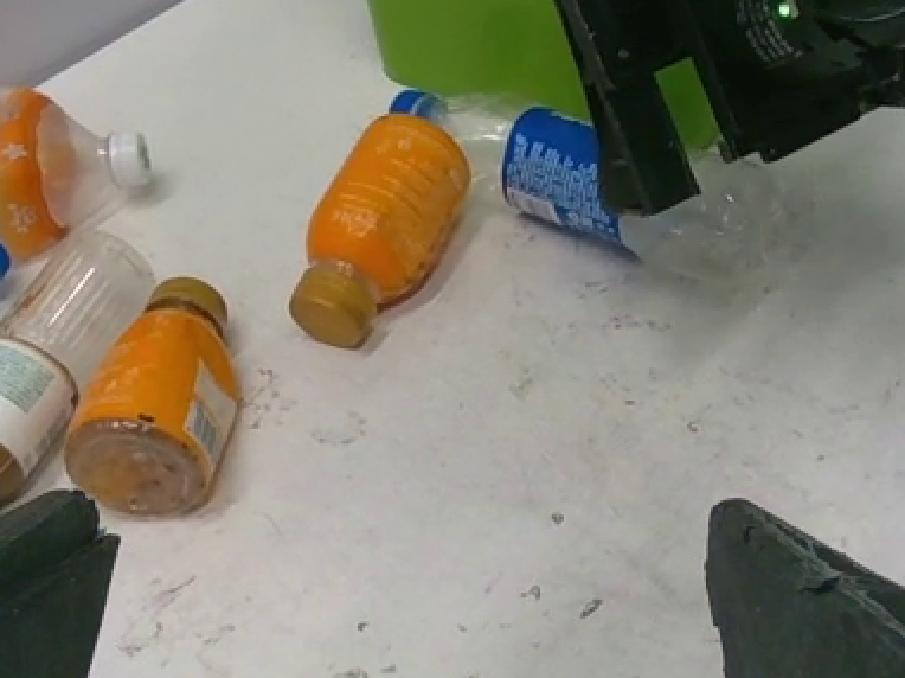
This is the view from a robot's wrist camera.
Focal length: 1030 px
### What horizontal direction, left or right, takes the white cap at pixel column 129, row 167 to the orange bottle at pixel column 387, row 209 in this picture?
right

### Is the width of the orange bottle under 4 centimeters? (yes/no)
no

